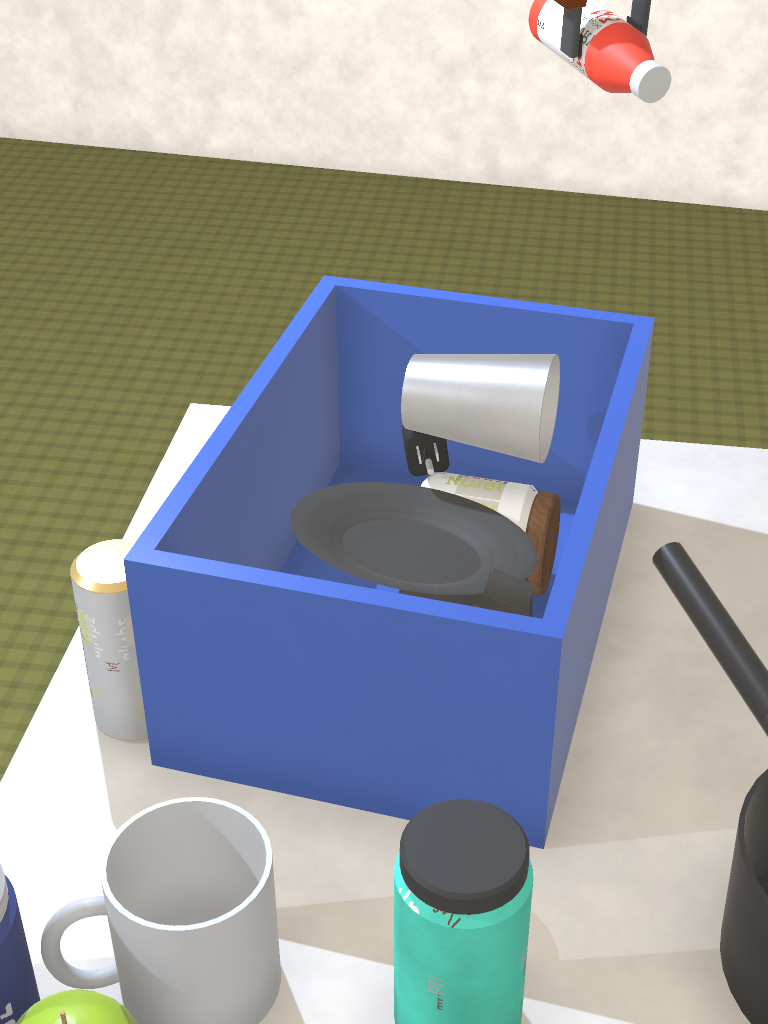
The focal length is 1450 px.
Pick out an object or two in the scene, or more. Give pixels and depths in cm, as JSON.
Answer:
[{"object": "jar", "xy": [461, 916], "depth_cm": 69.4}, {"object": "plug", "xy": [425, 453], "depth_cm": 105.7}]

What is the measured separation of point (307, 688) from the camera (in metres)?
0.87

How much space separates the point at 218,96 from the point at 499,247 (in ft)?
2.61

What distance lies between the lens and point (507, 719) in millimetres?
837

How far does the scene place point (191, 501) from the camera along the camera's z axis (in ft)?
2.97

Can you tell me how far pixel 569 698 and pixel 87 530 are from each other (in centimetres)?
144.2

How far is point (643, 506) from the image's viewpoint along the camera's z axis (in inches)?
46.52

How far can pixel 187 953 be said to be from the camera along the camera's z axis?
0.73m

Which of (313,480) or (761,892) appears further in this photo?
(313,480)

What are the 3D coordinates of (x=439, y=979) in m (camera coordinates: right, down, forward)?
(0.027, 0.231, 0.719)

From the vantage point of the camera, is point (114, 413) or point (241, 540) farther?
point (114, 413)

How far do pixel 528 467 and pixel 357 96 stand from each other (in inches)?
88.34

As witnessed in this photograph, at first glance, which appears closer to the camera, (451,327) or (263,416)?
(263,416)

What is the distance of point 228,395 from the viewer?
2.54 metres

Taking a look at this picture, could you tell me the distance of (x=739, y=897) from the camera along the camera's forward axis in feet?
2.54

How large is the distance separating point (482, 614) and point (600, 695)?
0.741 ft

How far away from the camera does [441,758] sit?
0.87 meters

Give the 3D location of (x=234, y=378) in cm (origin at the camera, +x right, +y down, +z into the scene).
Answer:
(-26.6, -23.8, 258.5)
